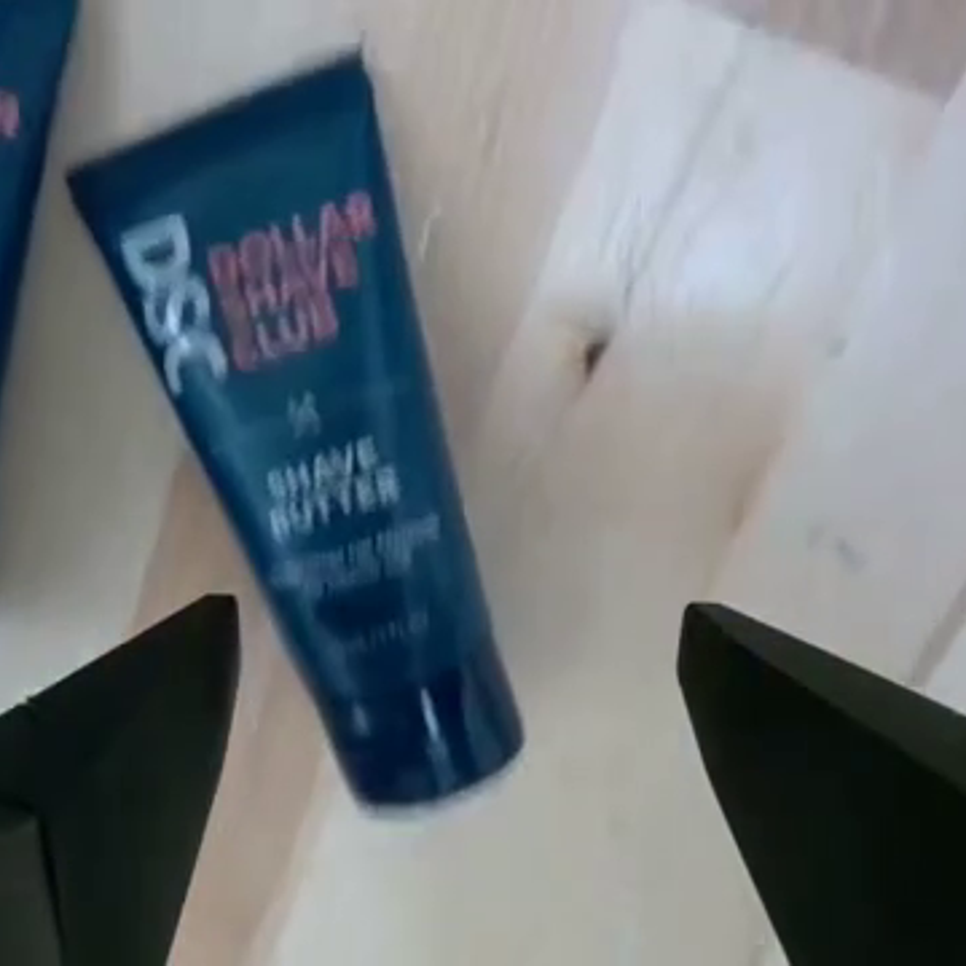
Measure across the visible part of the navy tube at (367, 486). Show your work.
Physical size ≈ 10.0 cm
Opposite edges: (210, 113), (488, 773)
Size in pixels = √((488 − 210)² + (773 − 113)²) = 716 px
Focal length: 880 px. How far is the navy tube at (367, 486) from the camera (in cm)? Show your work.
Depth = focal length × physical size ÷ size in pixels = 880 × 10.0 ÷ 716 = 12.3 cm
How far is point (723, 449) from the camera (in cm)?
13.9
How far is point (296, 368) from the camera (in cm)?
11.6
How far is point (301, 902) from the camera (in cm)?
16.9
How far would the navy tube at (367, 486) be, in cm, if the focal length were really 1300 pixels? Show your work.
Depth = focal length × physical size ÷ size in pixels = 1300 × 10.0 ÷ 716 = 18.2 cm
